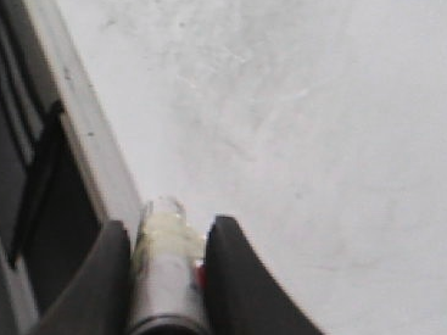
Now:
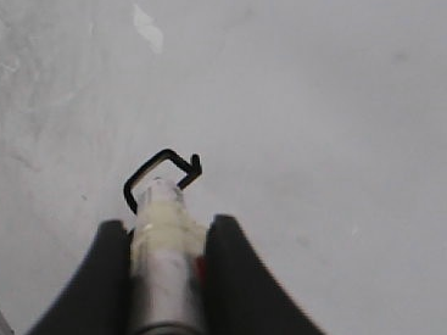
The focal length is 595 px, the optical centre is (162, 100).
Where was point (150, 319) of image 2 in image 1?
moved
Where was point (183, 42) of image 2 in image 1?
[446, 59]
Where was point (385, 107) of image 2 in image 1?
out of view
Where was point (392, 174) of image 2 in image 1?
out of view
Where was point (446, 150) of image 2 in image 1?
out of view
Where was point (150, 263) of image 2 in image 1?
moved
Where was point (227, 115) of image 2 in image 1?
out of view
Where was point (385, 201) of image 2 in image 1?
out of view
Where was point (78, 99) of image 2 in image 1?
[310, 98]
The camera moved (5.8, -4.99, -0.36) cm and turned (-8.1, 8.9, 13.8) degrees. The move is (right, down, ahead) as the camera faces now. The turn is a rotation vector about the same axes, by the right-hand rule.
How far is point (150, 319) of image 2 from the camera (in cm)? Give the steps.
Match in image 1: it moved, so can't triangulate
Depth by eye ~ 8.7 cm
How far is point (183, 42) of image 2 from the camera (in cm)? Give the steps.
Match in image 1: (446, 59)
Lens distortion: small
Without the rotation = (446, 59) rotated by (8.1, -8.9, -13.8) degrees = (319, -76)
Shift in x = 319 - 183 = 136 px
Pixels from centre = 319 - 162 = 157 px
Depth = (focal length * move right - pixels from centre * move ahead) / shift = (595 * 5.8 - 157 * (-0.36)) / 136 = (3451 - (-56.52)) / 136 = 3507.52 / 136 = 25.8 cm
